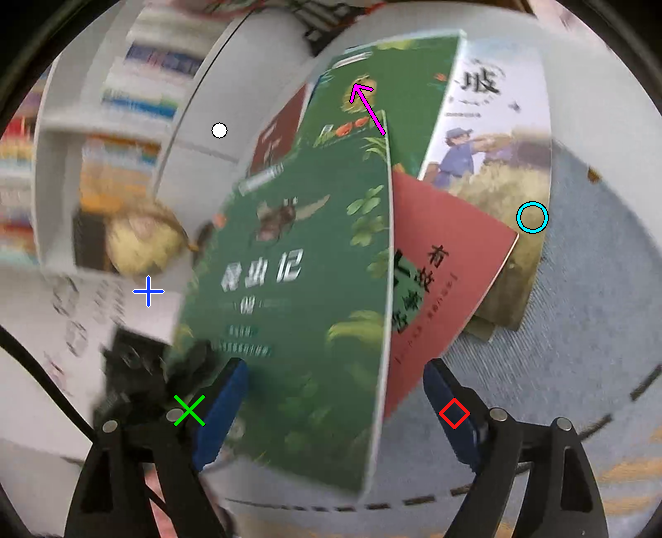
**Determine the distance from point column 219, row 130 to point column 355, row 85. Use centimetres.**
40.6 centimetres

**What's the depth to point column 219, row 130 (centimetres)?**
43.1 centimetres

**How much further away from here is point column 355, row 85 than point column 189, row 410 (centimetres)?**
10.3 centimetres

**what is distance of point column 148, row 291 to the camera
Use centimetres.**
173.5 centimetres

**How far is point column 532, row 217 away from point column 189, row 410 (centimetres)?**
17.3 centimetres

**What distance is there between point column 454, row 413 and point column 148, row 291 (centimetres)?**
231.3 centimetres

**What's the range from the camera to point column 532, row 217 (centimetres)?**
9.7 centimetres

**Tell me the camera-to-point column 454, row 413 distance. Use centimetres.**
7.7 centimetres

